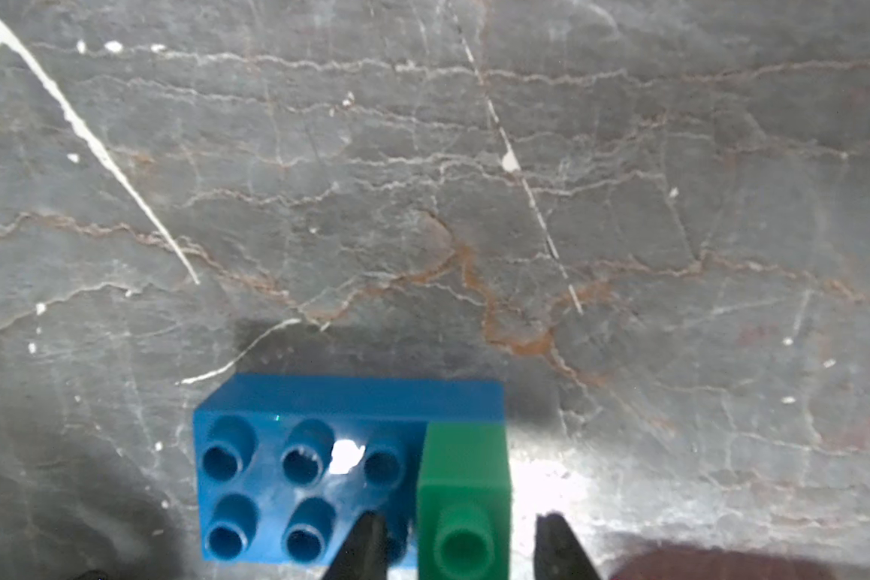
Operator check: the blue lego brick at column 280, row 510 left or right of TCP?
left
